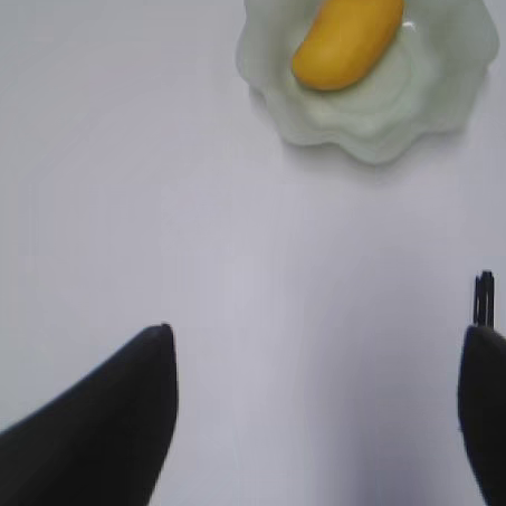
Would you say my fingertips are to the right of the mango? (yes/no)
No.
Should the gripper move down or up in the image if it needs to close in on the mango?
Up.
